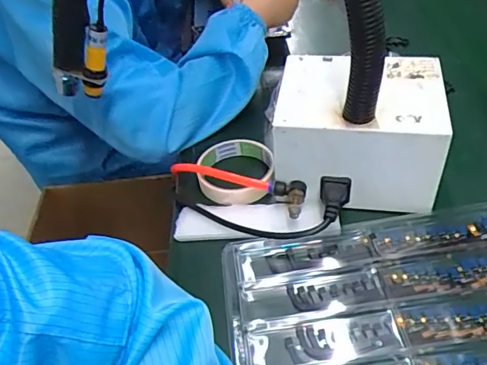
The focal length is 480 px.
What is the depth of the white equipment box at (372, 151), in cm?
48.7
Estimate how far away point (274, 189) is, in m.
0.484
